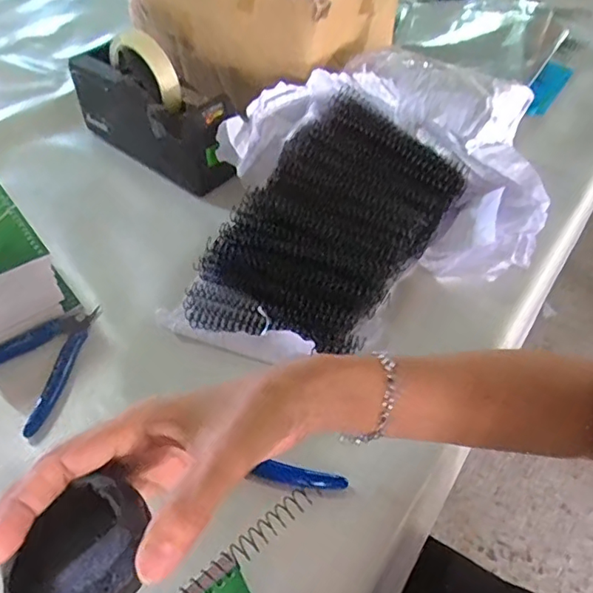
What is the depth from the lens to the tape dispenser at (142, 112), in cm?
60.5
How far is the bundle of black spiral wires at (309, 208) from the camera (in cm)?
52.3
